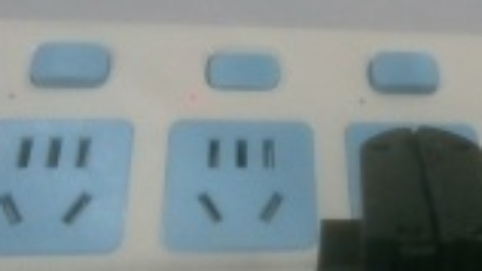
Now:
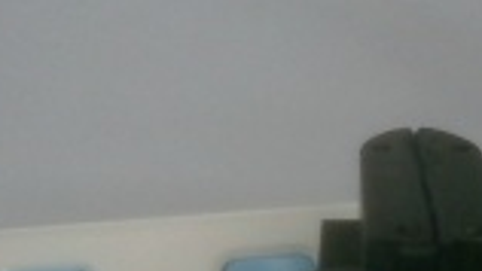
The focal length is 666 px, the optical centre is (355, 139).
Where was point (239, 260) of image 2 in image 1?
[222, 53]
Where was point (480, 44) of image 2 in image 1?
out of view
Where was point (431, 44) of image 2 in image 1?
out of view
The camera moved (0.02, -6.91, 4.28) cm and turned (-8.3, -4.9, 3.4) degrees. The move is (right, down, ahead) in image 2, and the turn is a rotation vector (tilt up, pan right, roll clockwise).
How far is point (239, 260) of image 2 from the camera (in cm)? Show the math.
In image 1: (222, 53)
Lens distortion: small
Without the rotation = (222, 53) rotated by (8.3, 4.9, -3.4) degrees = (270, -39)
Shift in y = -39 - 260 = -299 px
Pixels from centre = -39 - 139 = -178 px
Depth = (focal length * move down - pixels from centre * move ahead) / shift = (666 * (-6.91) - (-178) * 4.28) / (-299) = (-4602.06 - (-761.84)) / (-299) = -3840.22 / (-299) = 12.8 cm
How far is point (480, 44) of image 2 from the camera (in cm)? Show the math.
In image 1: out of view, so can't triangulate
Estimated depth ~ 18.8 cm
